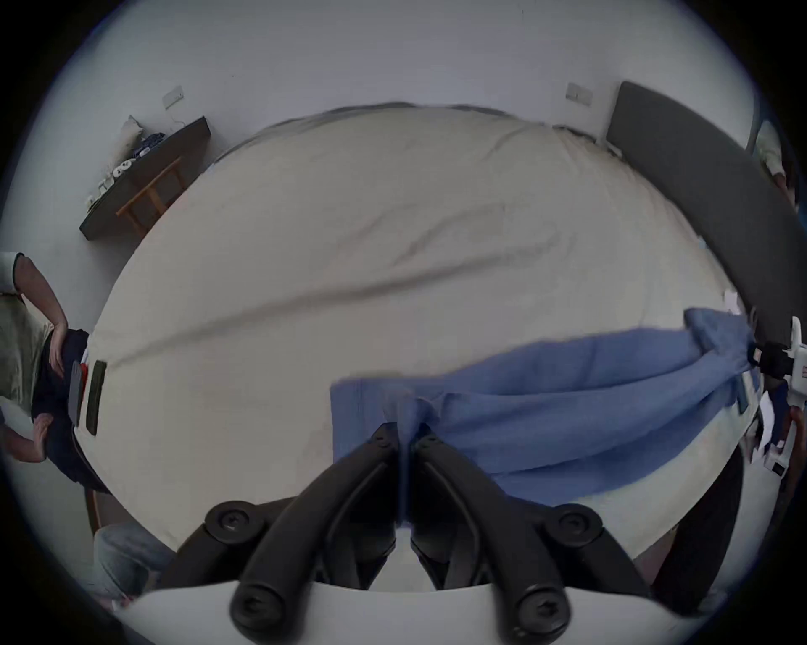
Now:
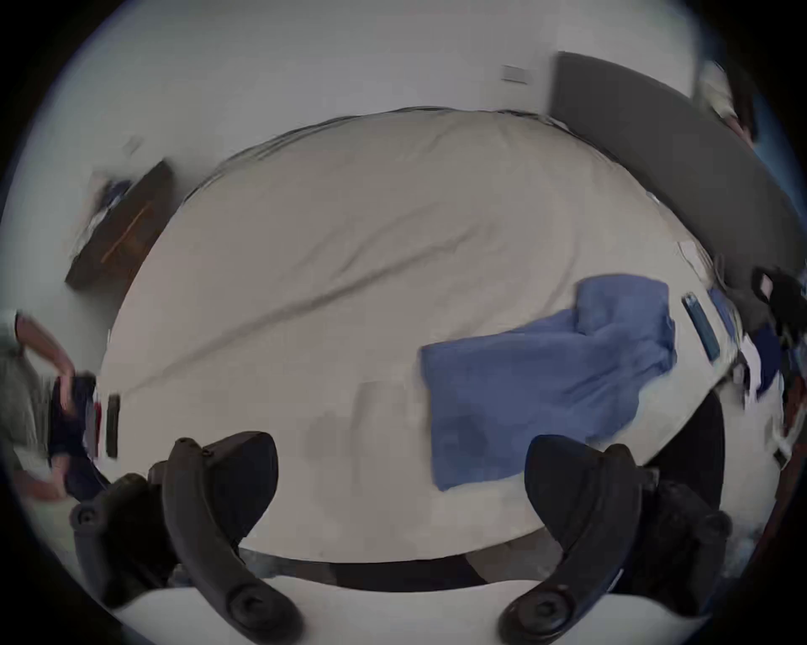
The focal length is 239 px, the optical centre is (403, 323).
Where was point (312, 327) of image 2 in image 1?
[355, 326]
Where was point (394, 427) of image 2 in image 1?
hidden
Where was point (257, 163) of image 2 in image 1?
[301, 134]
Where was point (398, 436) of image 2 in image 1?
hidden
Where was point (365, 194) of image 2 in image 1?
[428, 179]
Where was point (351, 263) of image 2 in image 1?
[412, 253]
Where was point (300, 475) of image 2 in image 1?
hidden
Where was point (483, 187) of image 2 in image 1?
[556, 197]
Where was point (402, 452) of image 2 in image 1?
hidden
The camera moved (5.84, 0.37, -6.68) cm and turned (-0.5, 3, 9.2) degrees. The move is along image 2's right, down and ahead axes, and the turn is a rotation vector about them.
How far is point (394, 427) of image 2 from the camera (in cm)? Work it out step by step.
In image 1: hidden, so can't triangulate
Depth: about 22.5 cm
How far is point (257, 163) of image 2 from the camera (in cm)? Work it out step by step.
In image 1: (301, 134)
Lens distortion: too large to triangulate
Depth: about 65.9 cm
